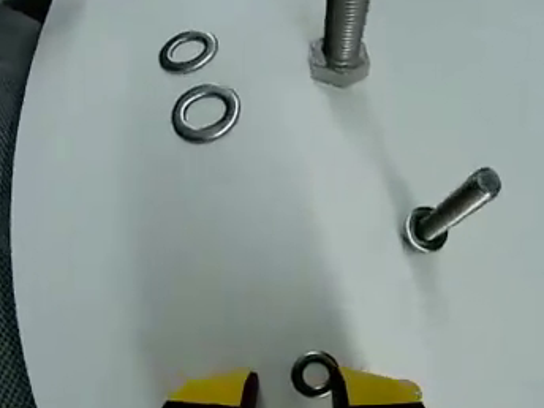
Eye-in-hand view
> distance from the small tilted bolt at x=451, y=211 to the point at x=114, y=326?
14.5cm
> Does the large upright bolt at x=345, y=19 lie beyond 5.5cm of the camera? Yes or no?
yes
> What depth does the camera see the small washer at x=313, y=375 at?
12.1cm
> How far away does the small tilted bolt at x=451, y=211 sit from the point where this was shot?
10.2cm
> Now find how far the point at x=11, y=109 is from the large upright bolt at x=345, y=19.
25.2cm
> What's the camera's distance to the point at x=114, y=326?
13.2cm
